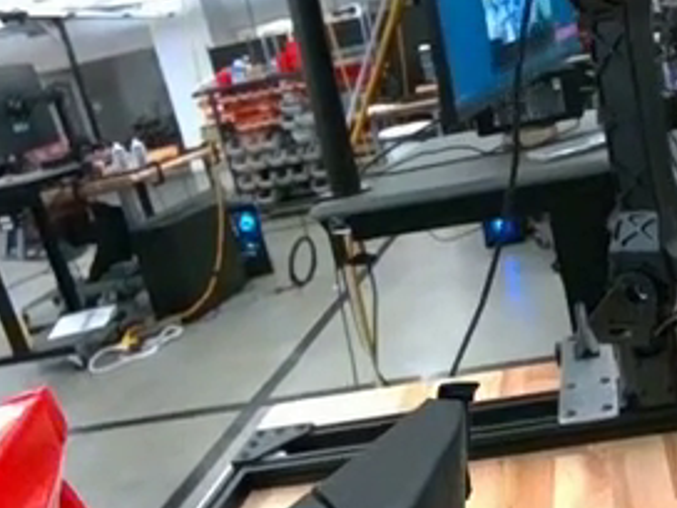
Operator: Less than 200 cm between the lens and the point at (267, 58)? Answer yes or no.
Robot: no
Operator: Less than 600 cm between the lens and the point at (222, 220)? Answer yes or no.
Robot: yes
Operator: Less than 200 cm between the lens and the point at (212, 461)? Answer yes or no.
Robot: no
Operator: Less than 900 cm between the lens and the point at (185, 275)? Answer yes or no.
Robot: yes
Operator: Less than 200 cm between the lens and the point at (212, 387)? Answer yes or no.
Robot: no
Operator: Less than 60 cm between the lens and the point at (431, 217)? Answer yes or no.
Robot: no
